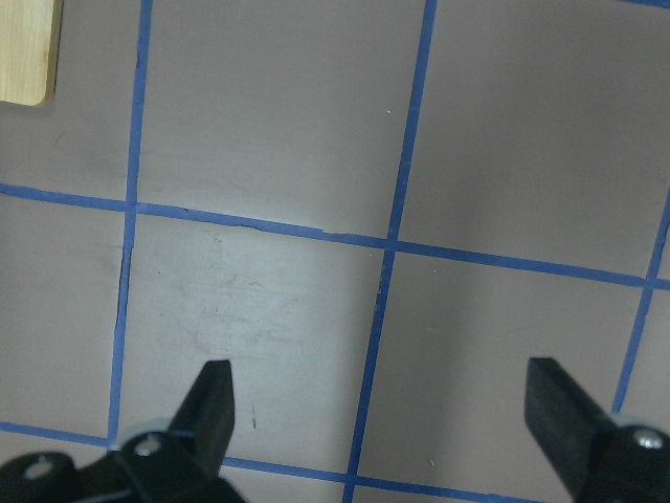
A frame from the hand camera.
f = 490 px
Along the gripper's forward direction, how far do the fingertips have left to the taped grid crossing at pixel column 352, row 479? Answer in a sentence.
Ignoring sideways offset, the taped grid crossing at pixel column 352, row 479 is ahead of the fingertips along the gripper's pointing direction by 280 mm.
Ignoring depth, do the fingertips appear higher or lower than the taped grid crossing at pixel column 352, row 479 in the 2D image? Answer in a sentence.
The fingertips are higher in the 2D image.
